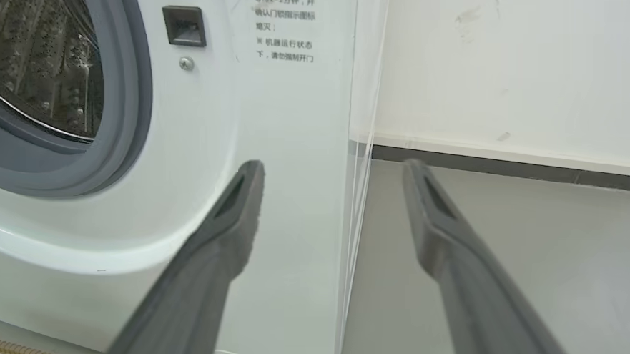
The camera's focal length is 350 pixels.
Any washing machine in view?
Yes
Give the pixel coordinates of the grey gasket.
(121, 76)
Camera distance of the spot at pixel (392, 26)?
73.2 centimetres
